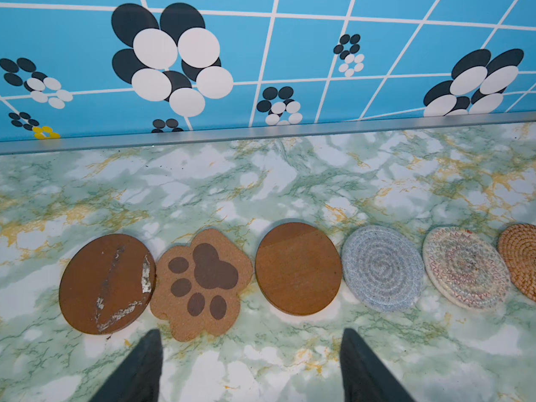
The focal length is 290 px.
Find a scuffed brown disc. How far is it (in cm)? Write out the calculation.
Pixel: (109, 276)
Edge pixels: (77, 252), (137, 317)
Span in pixels = sqrt((137 - 77)**2 + (317 - 252)**2) = 88 px
Real span ~ 11.3 cm
Distance from the camera = focal length * real span / span in pixels = 290 * 11.3 / 88 = 37.2 cm
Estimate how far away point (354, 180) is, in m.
0.441
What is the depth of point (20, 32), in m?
0.343
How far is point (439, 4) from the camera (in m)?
0.374
